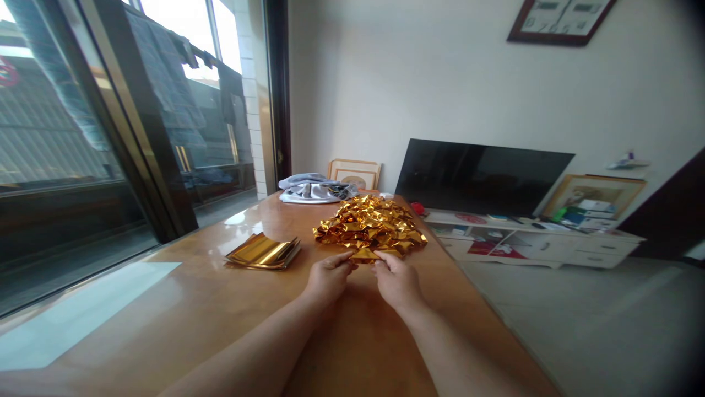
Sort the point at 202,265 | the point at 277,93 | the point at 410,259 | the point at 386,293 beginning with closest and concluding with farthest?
1. the point at 386,293
2. the point at 202,265
3. the point at 410,259
4. the point at 277,93

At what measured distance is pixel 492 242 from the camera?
1.799 m

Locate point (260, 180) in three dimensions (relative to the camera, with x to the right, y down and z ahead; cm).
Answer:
(-83.2, -27.0, 155.8)

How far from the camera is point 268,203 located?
1.663 meters

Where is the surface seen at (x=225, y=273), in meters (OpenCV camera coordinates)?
(-0.285, 0.206, 0.390)

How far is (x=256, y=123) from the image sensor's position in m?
1.304

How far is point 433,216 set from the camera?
1.516m

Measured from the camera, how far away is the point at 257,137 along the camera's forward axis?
1352 millimetres

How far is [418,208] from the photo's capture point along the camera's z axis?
1475 millimetres

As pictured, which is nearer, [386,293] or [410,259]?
[386,293]

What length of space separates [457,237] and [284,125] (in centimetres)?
184.7

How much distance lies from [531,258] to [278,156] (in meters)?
2.540

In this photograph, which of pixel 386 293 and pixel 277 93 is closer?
pixel 386 293

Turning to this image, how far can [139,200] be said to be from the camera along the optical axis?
0.696 m

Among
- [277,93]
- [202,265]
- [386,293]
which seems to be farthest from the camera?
[277,93]

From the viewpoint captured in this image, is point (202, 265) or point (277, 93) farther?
point (277, 93)

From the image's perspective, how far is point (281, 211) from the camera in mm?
1584

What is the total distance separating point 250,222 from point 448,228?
256.6 centimetres

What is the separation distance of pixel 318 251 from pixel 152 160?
69.2cm

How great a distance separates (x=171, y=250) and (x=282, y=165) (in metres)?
1.130

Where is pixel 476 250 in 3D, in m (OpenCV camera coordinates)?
(1.132, 0.577, 1.630)

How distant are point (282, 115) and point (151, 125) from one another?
34.65 inches

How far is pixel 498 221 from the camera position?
151.1 cm
